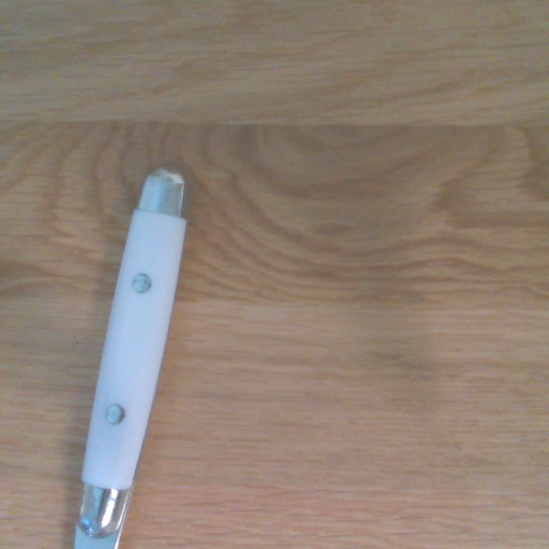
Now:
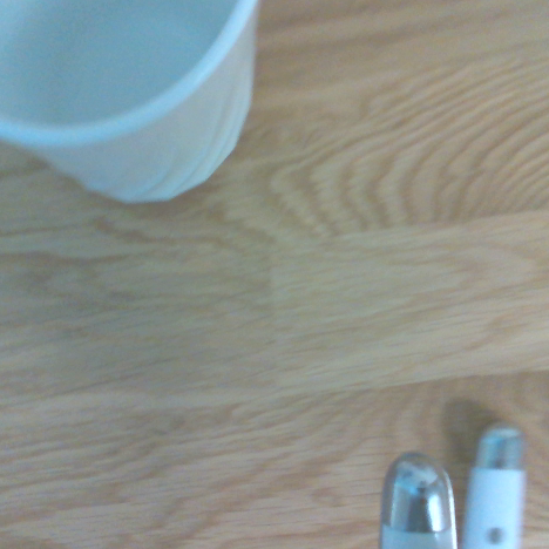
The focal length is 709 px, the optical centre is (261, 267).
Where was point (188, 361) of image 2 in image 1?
out of view
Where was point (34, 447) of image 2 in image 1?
out of view
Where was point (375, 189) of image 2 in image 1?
out of view
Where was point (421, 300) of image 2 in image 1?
[108, 30]
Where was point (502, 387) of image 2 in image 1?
[184, 138]
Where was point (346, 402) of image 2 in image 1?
[10, 134]
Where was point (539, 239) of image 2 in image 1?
out of view
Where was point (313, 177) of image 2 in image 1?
out of view
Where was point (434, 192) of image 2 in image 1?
out of view
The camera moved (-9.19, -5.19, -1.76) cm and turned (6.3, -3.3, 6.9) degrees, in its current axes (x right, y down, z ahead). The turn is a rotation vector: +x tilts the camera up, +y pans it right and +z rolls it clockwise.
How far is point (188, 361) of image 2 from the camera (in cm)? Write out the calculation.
In image 1: out of view, so can't triangulate
Estimated depth ≈ 23.7 cm
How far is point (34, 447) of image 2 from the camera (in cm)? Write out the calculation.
In image 1: out of view, so can't triangulate
Estimated depth ≈ 23.8 cm
